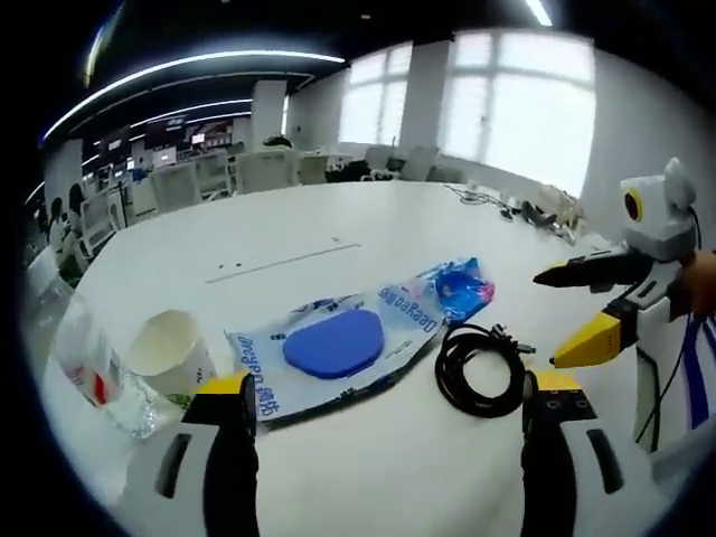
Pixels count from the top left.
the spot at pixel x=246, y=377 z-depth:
3.6 in
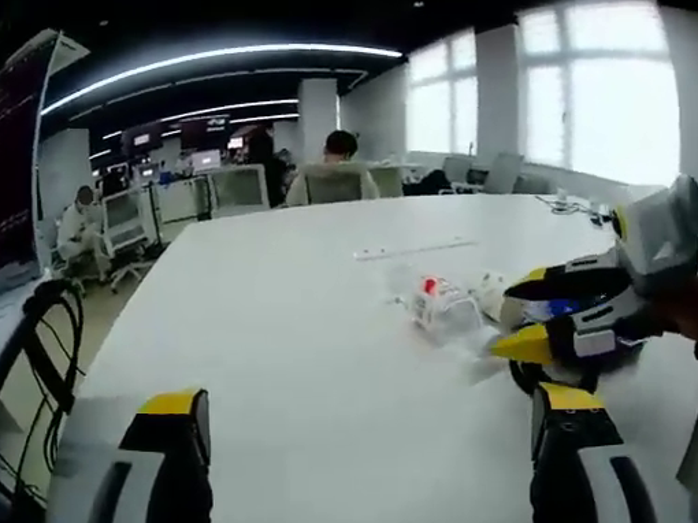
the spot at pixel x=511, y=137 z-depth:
100.1 in
